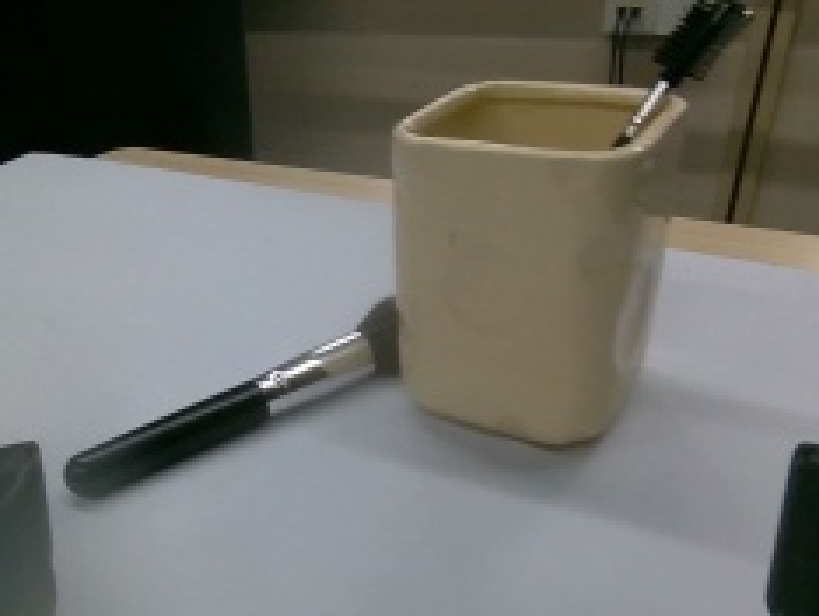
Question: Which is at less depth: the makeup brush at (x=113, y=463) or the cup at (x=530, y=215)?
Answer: Of the makeup brush at (x=113, y=463) and the cup at (x=530, y=215), nearest the camera position is the cup.

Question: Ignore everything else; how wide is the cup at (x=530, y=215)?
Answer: Measured across, the cup at (x=530, y=215) comes to 87 millimetres.

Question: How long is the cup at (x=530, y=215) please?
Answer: Measured along its longest side, the cup at (x=530, y=215) is about 129 millimetres.

